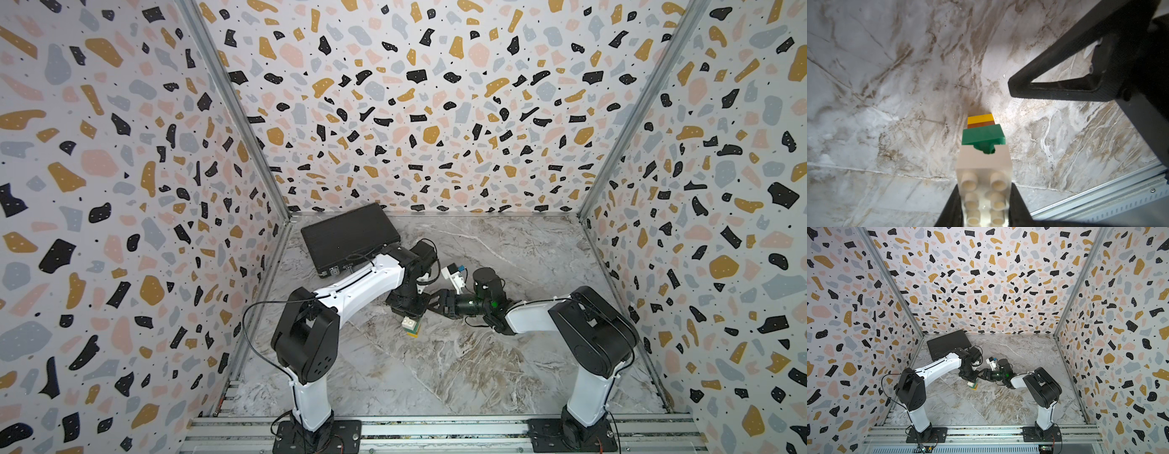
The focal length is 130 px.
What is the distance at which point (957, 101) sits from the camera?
0.156 metres

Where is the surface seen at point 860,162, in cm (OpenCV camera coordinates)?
(-17.5, 5.8, 17.7)

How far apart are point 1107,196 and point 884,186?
425 millimetres

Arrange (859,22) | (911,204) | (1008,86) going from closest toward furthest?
(1008,86) → (859,22) → (911,204)

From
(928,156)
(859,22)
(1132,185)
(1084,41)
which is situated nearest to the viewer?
(1084,41)

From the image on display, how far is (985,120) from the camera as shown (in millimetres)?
148

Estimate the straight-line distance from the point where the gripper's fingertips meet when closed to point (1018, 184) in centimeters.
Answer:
15.5

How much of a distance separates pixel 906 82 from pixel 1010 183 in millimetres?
142

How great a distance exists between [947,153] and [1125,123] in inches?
10.79

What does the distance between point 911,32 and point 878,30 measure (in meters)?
0.030

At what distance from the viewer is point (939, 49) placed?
0.431 ft

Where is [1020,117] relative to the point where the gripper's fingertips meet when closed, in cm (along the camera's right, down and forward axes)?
(4.7, -5.1, 7.8)

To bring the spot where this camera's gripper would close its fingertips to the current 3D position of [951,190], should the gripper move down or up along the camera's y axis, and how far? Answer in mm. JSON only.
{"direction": "down", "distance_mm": 66}

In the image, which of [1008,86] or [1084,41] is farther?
[1008,86]

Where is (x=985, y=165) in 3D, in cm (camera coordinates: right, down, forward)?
(0.0, 2.5, 7.0)

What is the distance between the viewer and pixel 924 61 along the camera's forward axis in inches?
5.29

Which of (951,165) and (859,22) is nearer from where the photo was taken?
(859,22)

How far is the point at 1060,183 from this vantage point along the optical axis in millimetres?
237

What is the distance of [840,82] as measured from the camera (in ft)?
0.441

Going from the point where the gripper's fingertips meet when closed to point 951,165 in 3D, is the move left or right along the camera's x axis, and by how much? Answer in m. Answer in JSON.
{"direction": "left", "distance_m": 0.053}

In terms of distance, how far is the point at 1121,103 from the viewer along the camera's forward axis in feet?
0.304

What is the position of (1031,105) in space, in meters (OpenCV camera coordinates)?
(0.060, -0.016, 0.167)

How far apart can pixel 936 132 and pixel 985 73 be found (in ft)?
0.317

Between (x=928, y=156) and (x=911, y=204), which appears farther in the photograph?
(x=911, y=204)

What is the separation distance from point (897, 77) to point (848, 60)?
45mm

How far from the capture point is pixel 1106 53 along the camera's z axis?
0.077 metres

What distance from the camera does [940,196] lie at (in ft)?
0.722
